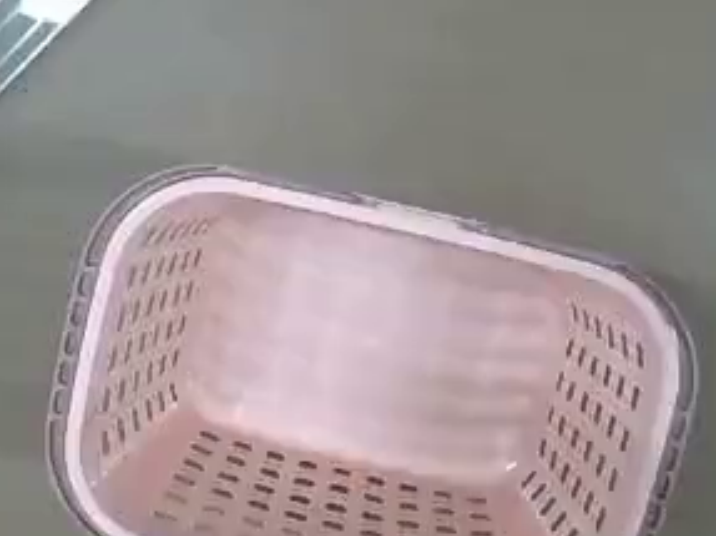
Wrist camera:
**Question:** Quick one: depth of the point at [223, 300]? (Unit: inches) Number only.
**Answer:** 24.8

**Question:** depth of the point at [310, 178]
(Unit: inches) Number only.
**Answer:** 24.7

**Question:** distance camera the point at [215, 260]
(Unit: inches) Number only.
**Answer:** 24.4

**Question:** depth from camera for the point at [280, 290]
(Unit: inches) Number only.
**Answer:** 24.8

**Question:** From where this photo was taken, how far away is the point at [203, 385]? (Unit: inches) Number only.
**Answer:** 25.1

